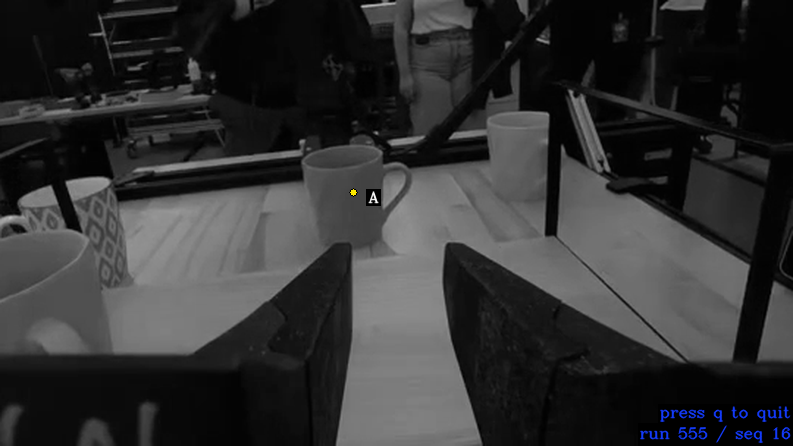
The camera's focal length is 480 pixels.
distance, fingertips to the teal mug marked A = 40.5 cm.
